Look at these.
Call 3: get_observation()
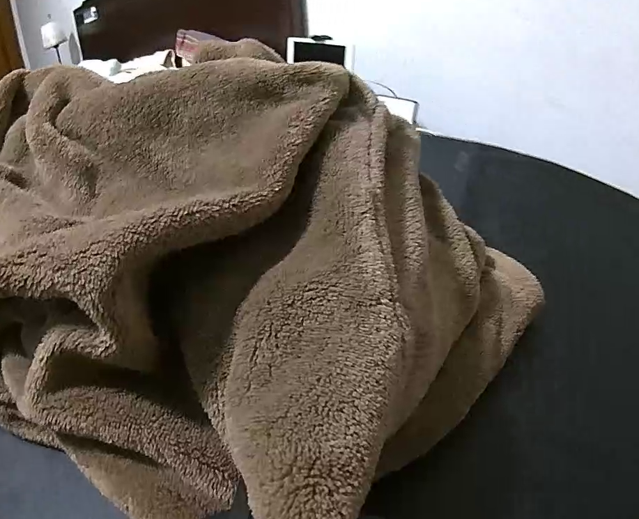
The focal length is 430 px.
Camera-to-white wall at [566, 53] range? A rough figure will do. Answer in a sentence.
It's 29 in away.
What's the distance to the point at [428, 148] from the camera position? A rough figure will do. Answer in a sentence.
The depth is 17 in.
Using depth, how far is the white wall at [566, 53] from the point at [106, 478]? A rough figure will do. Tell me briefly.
About 40 in, straight-line.
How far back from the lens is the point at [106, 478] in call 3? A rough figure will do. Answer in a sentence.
It's roughly 4 in from the lens.
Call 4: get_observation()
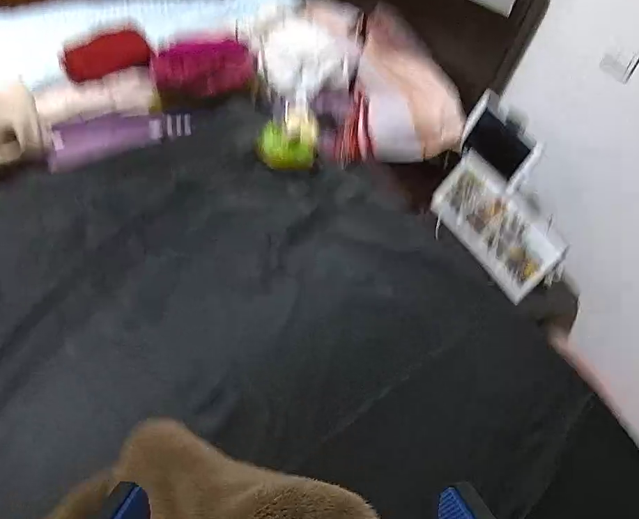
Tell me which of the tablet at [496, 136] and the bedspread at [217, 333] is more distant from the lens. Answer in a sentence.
The tablet is the farther one.
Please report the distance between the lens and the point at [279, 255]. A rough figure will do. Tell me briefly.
Looks like 17 in.
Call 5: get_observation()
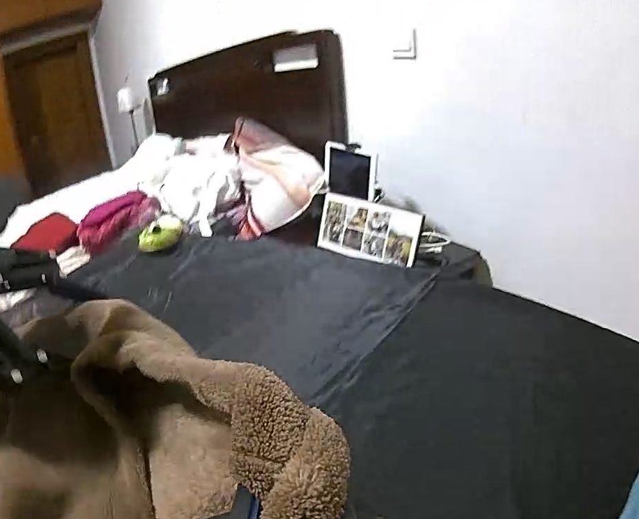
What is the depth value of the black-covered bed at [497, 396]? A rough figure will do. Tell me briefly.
Around 15 in.
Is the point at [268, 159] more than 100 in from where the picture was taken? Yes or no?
no
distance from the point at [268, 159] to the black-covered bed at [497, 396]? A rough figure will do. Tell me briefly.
Close to 49 in.
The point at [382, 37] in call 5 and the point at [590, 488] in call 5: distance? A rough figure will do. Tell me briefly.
Approximately 47 in.
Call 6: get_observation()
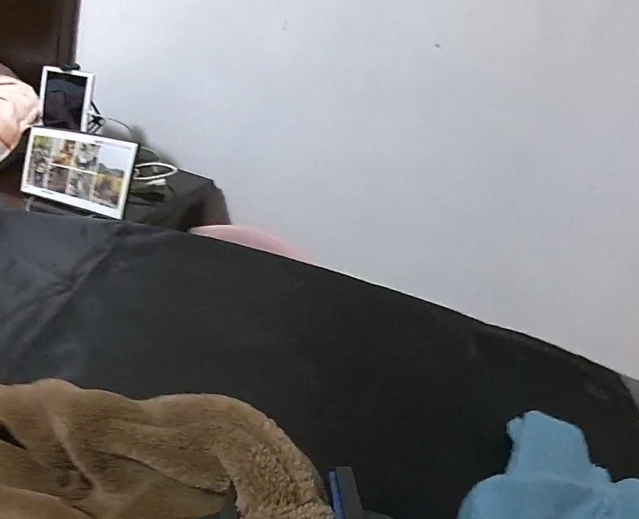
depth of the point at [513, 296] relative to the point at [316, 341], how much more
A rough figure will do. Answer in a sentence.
My estimate is 20 in.
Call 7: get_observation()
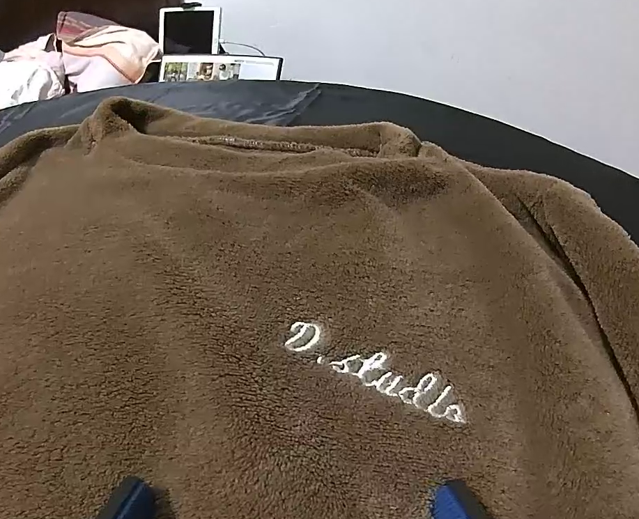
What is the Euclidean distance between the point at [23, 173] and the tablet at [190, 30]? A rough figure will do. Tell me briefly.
Somewhere around 31 in.
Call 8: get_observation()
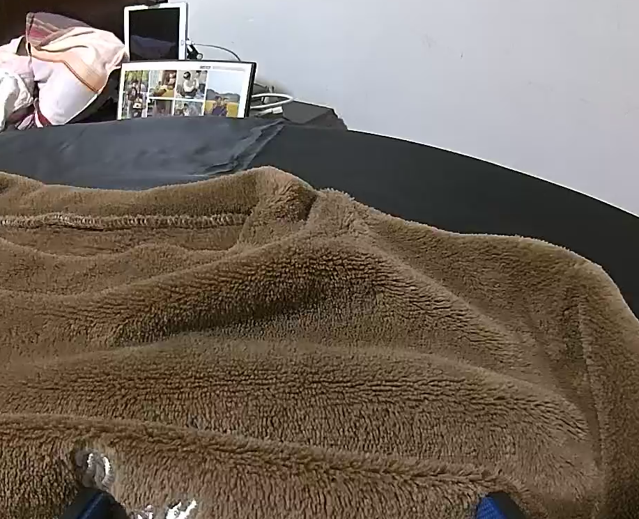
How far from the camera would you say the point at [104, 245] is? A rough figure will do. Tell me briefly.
7 in, roughly.
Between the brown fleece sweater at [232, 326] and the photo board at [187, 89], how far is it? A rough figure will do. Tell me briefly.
Looks like 25 in.
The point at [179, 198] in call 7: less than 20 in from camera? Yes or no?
yes
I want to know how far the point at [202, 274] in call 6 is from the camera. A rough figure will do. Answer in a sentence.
That's 13 in.
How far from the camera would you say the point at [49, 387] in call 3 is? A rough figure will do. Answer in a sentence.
The camera is 5 in from the point at [49, 387] in call 3.
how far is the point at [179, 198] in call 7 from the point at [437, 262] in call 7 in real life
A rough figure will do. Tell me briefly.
5 in or so.
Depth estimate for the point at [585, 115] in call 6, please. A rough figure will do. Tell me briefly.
25 in from the camera.
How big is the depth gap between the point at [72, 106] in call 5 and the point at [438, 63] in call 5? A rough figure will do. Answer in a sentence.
My estimate is 98 in.
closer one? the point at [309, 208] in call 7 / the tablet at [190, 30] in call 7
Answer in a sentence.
The point at [309, 208] in call 7 is nearer.
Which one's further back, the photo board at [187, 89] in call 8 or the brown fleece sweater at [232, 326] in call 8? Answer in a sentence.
I think the photo board.
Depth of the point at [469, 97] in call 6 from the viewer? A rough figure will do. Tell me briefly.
About 28 in from the camera.
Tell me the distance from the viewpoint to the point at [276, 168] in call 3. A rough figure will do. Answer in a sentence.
It's roughly 5 in from the lens.
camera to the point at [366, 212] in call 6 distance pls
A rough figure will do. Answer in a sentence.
It's about 34 in away.
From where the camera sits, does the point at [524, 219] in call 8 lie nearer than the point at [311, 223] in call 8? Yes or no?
no
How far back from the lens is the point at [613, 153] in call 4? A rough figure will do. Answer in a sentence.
It's about 33 in away.
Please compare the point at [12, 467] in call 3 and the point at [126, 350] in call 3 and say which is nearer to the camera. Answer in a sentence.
It looks like the point at [126, 350] in call 3 is nearer.
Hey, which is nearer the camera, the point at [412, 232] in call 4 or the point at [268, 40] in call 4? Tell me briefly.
The point at [412, 232] in call 4, I think.
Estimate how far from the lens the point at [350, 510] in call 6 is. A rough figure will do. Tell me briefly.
Roughly 3 in from the viewpoint.
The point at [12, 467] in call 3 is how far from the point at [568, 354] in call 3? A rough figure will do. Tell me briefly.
roughly 11 in
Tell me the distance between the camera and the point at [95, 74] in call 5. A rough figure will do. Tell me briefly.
Approximately 140 in.
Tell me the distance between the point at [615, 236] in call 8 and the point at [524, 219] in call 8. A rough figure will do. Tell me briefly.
Around 3 in.
